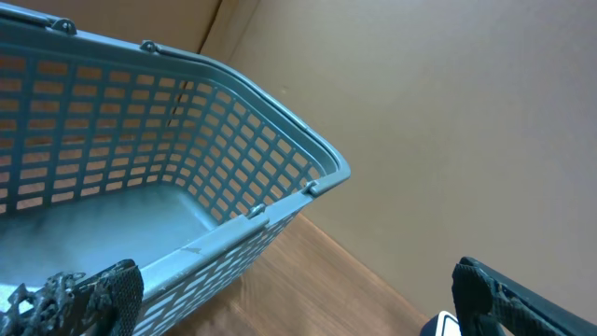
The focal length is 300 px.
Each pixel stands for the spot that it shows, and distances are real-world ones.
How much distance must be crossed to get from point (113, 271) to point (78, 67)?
323 millimetres

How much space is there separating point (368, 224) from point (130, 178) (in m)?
0.539

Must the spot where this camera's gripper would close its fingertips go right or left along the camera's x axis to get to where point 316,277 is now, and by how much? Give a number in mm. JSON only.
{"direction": "right", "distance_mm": 36}

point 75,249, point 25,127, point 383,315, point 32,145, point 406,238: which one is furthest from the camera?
point 406,238

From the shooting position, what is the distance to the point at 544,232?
62.0 centimetres

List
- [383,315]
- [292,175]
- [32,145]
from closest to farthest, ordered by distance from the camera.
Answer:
[32,145]
[292,175]
[383,315]

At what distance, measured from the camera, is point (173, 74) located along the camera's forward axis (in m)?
0.432

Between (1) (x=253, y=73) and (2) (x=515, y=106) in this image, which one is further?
(1) (x=253, y=73)

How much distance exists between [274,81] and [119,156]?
43.9 cm

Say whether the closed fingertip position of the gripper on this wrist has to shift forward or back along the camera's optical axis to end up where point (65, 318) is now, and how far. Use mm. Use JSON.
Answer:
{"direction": "back", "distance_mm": 29}

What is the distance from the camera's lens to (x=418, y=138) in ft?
2.204

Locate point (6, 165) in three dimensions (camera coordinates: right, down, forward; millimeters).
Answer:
(-315, -3, 322)

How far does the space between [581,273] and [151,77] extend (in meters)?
0.868

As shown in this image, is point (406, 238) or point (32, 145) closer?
point (32, 145)

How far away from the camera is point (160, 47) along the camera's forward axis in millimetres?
394

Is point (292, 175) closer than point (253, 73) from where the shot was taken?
Yes

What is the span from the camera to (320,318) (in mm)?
556

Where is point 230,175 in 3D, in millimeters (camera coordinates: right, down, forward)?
(-120, 12, 522)

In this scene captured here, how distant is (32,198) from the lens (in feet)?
1.200

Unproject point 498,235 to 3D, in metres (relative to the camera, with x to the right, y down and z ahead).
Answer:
(0.432, 0.146, 0.653)

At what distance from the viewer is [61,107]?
1.080 feet

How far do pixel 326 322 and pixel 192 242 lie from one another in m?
0.468

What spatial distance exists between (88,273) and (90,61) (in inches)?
9.82

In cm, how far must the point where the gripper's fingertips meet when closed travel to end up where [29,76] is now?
34.2

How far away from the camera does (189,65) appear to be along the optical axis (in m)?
0.452

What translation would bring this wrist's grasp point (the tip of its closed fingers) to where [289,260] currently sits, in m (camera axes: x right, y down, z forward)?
(-0.022, 0.161, 0.545)

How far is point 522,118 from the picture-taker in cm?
59.0
